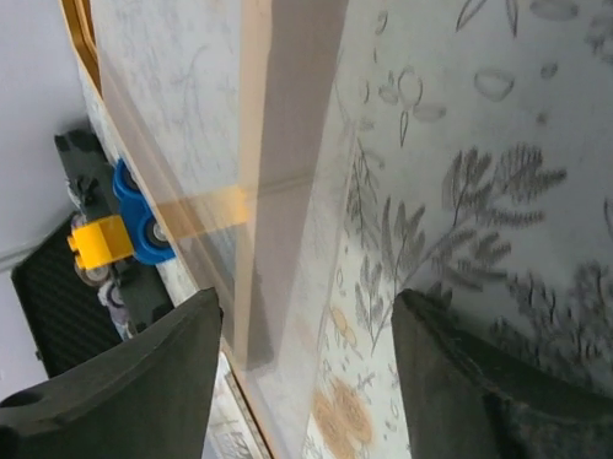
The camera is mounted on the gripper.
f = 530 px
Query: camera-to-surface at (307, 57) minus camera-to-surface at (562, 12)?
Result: ~2.6 in
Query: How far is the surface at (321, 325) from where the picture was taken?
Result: ~8.6 in
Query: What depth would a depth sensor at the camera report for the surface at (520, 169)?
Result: ~3.8 in
